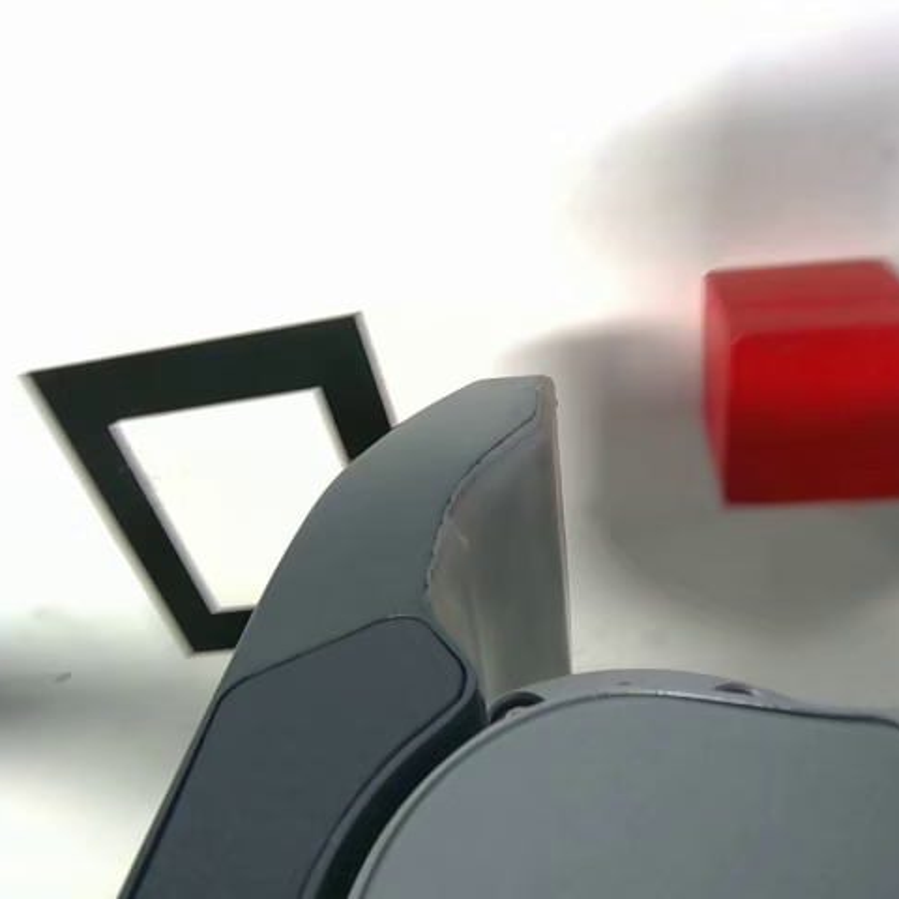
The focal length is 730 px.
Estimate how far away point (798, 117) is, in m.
0.15
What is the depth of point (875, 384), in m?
0.14
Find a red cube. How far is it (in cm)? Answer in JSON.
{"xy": [823, 354], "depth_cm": 13.8}
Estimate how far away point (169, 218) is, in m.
0.17
